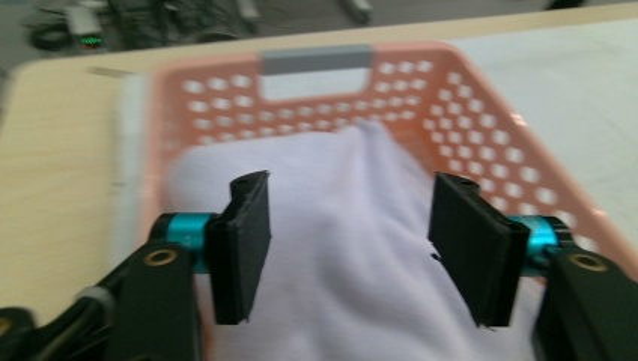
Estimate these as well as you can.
Query: I'm wondering how far the towel at <354, 173> is from the spot at pixel <170, 251>. Answer in mm.
Result: 202
Query: quick check: the towel at <354, 173> or the spot at pixel <170, 251> closer to cam?
Result: spot at pixel <170, 251>
Query: Between the spot at pixel <223, 229> and the spot at pixel <172, 285>, how far is it? Answer in mm.
Result: 16
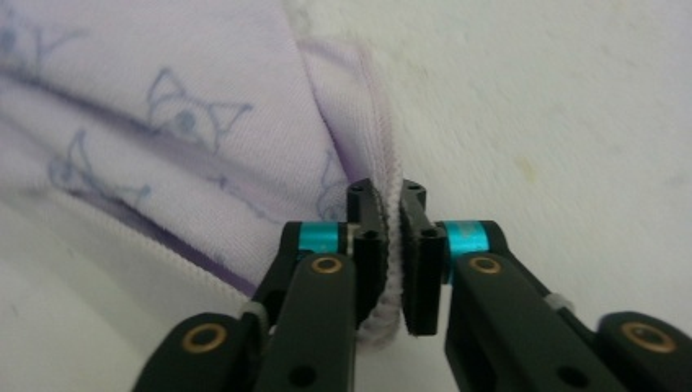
Query: I'm wondering how far the spot at pixel <570, 124> is from the spot at pixel <265, 234>. Answer in mm.
Result: 127
Query: quick check: the mat at <572, 105> or the towel at <203, 123> closer to cam?
Result: towel
Query: Between the towel at <203, 123> and the mat at <572, 105>, how far is it? Answer in mm.
Result: 144
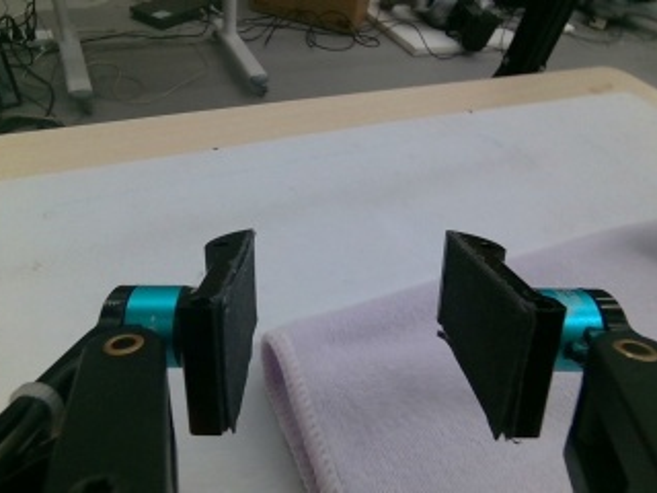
Query: I'm wondering how far the spot at pixel <590, 422> is from the towel at <384, 401>. Answer in mm.
Result: 110
Query: quick check: the towel at <384, 401> or the spot at pixel <113, 296> closer to cam?
Result: spot at pixel <113, 296>
Query: Between the spot at pixel <327, 157> and the spot at pixel <610, 19>, how far is it? Answer in mm.
Result: 3401
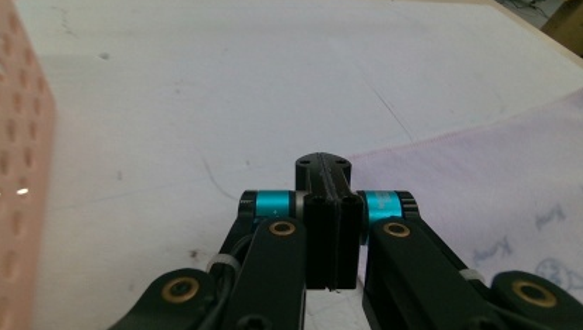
Query: I'm wondering how far the cloth at <485, 179> is from the spot at pixel <486, 268>. Answer in mm.
Result: 70
Query: quick check: the cloth at <485, 179> or the spot at pixel <83, 306> closer to cam?
Result: spot at pixel <83, 306>
Query: Between the spot at pixel <351, 320> and the spot at pixel <123, 155>, how far is it? Answer in mm.
Result: 139
